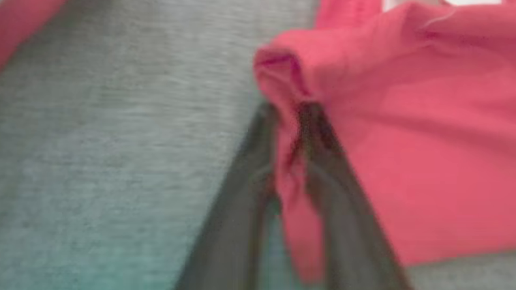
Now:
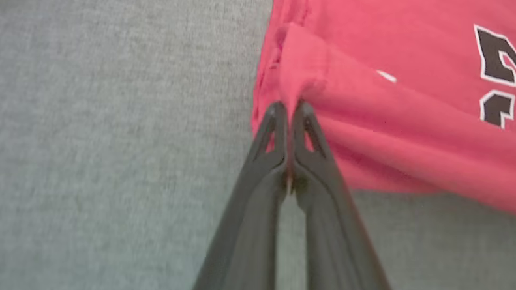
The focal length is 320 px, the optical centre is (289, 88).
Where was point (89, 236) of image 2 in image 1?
out of view
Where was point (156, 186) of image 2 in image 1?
out of view
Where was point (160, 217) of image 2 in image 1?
out of view
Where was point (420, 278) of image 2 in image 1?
out of view
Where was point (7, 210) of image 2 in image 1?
out of view
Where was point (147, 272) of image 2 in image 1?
out of view
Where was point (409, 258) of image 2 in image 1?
out of view
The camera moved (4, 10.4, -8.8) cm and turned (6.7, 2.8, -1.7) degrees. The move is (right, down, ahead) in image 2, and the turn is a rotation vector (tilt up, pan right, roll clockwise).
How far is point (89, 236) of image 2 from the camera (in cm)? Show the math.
Match in image 1: out of view, so can't triangulate
Estimated depth ≈ 12.3 cm
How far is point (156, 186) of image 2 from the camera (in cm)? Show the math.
Match in image 1: out of view, so can't triangulate
Estimated depth ≈ 13.5 cm
